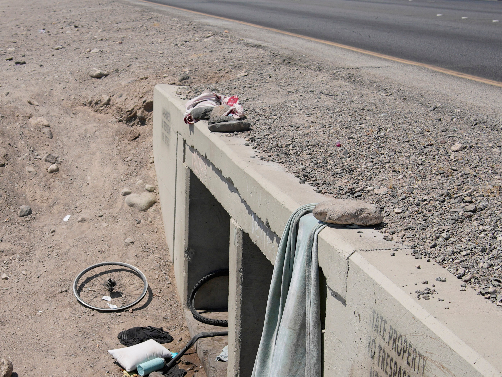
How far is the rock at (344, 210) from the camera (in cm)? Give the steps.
Edge pixels: (313, 209), (382, 214)
Real size ≈ 36.4 cm
Size in pixels = √((382 - 313)² + (214 - 209)²) = 69 px
Focal length ≈ 730 px
Depth = focal length · real size / size in pixels = 730 · 36.4 / 69 = 385.1 cm
